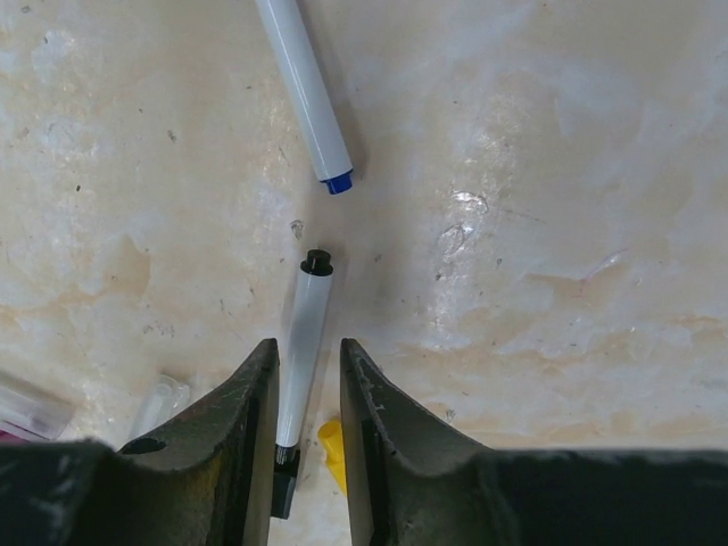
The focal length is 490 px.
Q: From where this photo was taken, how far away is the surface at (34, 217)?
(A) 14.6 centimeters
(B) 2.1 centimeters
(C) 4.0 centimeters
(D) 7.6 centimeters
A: (A) 14.6 centimeters
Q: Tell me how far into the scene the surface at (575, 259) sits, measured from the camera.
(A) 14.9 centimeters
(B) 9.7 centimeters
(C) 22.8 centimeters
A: (A) 14.9 centimeters
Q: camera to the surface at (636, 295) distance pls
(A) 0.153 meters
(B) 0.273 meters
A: (A) 0.153 meters
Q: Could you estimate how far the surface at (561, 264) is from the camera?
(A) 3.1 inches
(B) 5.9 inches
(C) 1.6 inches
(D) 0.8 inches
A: (B) 5.9 inches
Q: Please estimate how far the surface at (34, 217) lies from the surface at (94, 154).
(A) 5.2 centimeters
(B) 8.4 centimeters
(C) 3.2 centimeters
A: (C) 3.2 centimeters
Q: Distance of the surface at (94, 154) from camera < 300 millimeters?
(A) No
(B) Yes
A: (B) Yes
